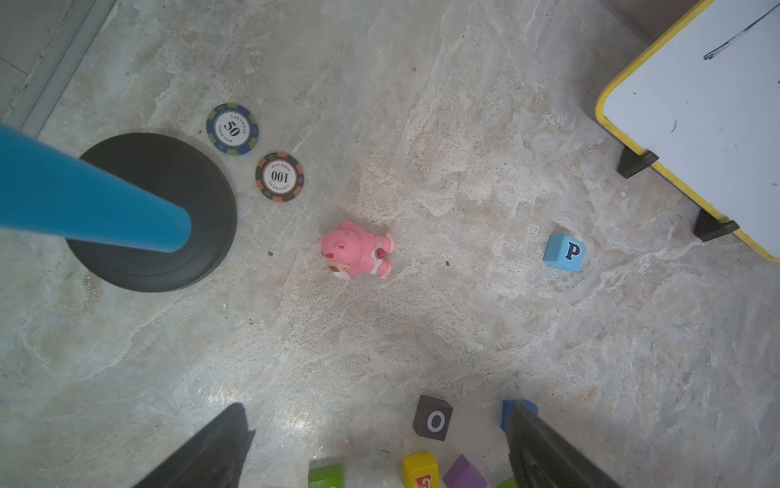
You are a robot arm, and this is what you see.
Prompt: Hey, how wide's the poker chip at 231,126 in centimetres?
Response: ~3.9 centimetres

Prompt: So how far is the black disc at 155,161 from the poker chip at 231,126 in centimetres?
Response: ~6.0 centimetres

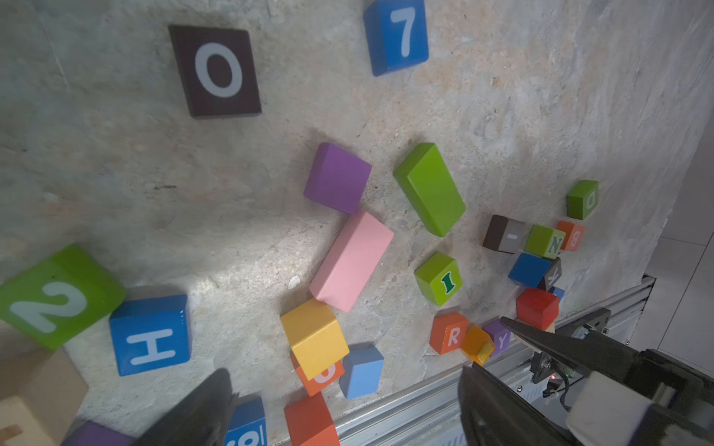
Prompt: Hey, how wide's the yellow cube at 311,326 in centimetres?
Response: ~2.8 centimetres

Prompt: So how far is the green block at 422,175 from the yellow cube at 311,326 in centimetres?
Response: ~11.1 centimetres

